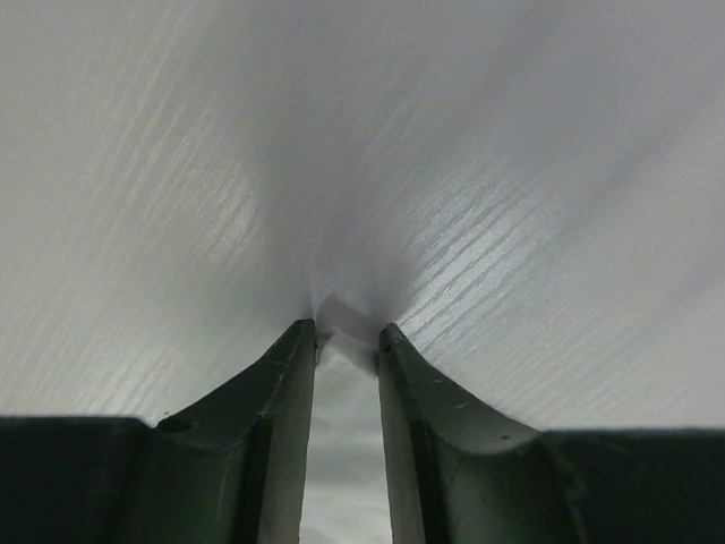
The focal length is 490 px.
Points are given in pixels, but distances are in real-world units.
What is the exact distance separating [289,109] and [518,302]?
87 mm

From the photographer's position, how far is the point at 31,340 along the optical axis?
14.8 centimetres

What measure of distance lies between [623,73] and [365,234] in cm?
7.5

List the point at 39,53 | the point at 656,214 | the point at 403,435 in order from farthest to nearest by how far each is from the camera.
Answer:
the point at 656,214 > the point at 39,53 > the point at 403,435

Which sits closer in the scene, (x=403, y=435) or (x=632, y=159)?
(x=403, y=435)

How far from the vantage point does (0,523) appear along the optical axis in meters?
0.03

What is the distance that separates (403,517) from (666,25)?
0.12 metres

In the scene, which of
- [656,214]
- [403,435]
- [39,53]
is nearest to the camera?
[403,435]

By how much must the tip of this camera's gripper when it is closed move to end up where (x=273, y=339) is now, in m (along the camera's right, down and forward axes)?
(-0.022, 0.002, 0.003)

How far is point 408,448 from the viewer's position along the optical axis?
0.08 meters

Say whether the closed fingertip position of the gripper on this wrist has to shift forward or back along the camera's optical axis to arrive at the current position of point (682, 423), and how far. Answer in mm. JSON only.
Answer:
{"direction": "forward", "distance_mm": 26}

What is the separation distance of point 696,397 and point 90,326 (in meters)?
0.20

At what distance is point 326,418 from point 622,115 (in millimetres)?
126

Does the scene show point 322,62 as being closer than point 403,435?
No

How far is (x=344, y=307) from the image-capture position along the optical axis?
0.15 meters

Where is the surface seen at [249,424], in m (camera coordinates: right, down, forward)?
(-0.017, 0.023, 0.074)

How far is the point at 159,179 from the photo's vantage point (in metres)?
0.13

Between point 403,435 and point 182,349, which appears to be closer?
point 403,435

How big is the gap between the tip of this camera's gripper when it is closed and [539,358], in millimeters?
65

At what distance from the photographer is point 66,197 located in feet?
0.42

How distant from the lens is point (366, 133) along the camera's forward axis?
12.5 centimetres

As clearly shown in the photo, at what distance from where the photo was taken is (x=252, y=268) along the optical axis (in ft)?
0.46

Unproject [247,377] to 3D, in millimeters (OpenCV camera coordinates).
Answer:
(-23, 21, 98)

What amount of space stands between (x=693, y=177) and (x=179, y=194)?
13.8cm

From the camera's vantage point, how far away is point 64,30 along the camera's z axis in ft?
0.36

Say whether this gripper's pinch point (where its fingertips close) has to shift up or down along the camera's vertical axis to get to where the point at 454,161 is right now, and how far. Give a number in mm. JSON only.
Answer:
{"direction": "up", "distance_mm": 48}

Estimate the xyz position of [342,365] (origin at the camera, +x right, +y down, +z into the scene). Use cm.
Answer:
(-0.7, 3.0, 15.7)
